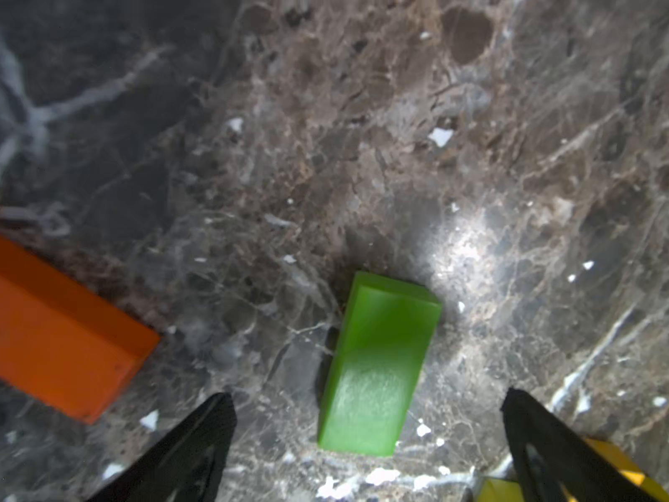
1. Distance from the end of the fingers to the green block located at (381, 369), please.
0.4 in
